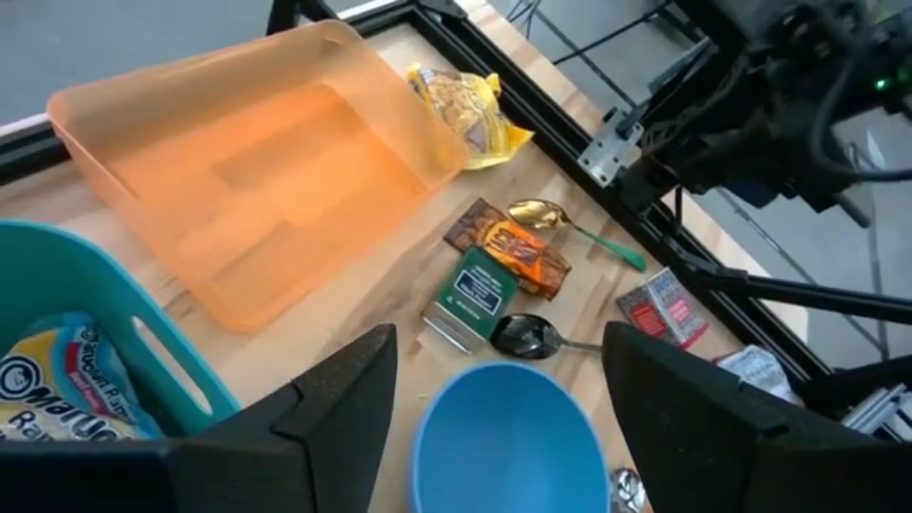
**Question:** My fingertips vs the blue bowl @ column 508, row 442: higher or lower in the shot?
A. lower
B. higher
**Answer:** B

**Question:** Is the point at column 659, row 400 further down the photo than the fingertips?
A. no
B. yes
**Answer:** B

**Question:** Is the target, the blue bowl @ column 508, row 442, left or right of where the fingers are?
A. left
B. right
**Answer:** B

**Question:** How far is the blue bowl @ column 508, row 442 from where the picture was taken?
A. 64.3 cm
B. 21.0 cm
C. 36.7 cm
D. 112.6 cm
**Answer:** C

